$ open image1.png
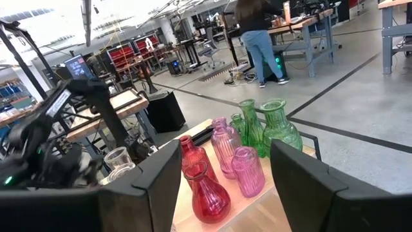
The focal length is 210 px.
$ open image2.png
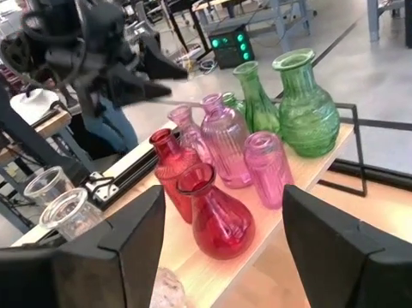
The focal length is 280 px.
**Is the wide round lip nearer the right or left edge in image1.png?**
Right

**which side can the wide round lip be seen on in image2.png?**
Right

